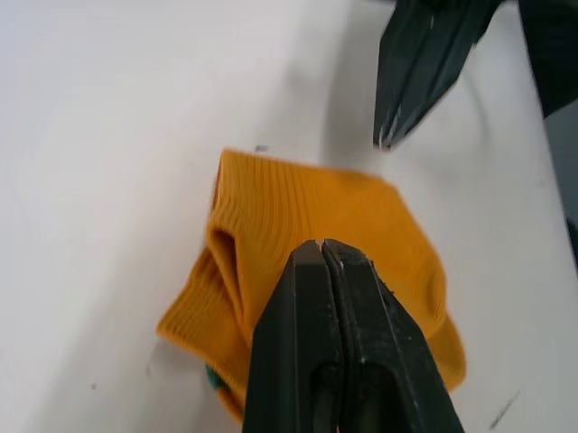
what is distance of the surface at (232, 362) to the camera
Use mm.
The camera is separated from the surface at (232, 362) by 103 millimeters.
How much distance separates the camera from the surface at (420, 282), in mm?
Relative to the camera, the surface at (420, 282) sits at a depth of 128 millimeters.
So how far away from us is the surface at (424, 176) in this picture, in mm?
Looking through the camera, the surface at (424, 176) is about 177 millimeters away.
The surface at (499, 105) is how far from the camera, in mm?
Along the camera's viewing axis, the surface at (499, 105) is 217 millimeters out.
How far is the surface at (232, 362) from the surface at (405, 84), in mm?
The 3D distance between the surface at (232, 362) and the surface at (405, 84) comes to 111 millimeters.
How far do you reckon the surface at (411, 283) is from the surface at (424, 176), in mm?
distance from the surface at (411, 283) to the surface at (424, 176) is roughly 71 millimeters
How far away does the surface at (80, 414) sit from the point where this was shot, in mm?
The depth of the surface at (80, 414) is 111 millimeters.
